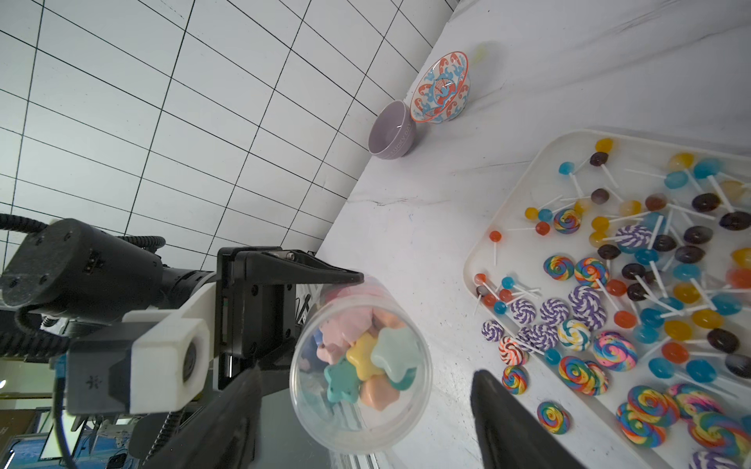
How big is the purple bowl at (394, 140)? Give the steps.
True size ≈ 11.1 cm
Edge pixels: (381, 158), (407, 106)
Size in pixels = √((407 − 381)² + (158 − 106)²) = 58 px
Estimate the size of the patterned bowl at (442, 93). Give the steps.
True size ≈ 12.2 cm
Edge pixels: (438, 123), (442, 57)
Size in pixels = √((442 − 438)² + (123 − 57)²) = 66 px
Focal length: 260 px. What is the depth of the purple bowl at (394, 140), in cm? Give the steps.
Depth = focal length × true size ÷ size in pixels = 260 × 11.1 ÷ 58 = 49.8 cm
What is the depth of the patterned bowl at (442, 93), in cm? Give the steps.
Depth = focal length × true size ÷ size in pixels = 260 × 12.2 ÷ 66 = 48.1 cm
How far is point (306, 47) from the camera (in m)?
0.556
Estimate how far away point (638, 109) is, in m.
0.275
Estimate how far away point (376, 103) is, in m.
0.669
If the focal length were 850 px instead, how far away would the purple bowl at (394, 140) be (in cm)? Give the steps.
Depth = focal length × true size ÷ size in pixels = 850 × 11.1 ÷ 58 = 162.7 cm
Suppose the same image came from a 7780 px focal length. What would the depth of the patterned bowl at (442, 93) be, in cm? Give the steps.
Depth = focal length × true size ÷ size in pixels = 7780 × 12.2 ÷ 66 = 1438.1 cm
